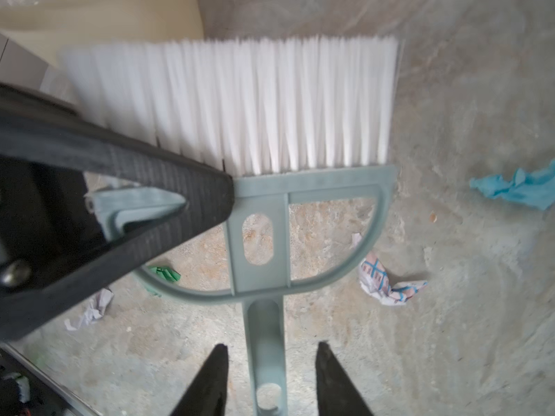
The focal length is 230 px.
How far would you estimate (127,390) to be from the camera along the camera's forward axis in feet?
1.055

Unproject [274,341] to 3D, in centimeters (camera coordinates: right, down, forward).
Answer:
(-0.2, 5.6, 10.1)

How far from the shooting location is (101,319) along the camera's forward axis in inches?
14.02

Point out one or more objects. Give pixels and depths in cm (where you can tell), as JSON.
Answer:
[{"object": "green scrap", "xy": [164, 274]}, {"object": "handle", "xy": [266, 353], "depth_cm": 10.1}]

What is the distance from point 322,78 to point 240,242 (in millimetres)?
62

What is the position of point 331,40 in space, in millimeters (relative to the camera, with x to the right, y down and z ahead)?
(17, -51, 82)

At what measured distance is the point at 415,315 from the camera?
26.0 cm

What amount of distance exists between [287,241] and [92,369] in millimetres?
453

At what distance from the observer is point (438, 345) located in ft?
0.819

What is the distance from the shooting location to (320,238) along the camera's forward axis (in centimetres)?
30.0

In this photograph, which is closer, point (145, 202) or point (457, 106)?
point (145, 202)

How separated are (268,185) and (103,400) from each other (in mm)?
458

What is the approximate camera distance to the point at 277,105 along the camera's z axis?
0.085 meters

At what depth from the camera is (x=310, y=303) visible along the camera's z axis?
28.7 centimetres

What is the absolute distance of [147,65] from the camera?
75 millimetres

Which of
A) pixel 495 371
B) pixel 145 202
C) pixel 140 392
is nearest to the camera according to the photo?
pixel 145 202

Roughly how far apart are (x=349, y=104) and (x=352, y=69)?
10mm

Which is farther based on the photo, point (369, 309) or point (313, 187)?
point (369, 309)
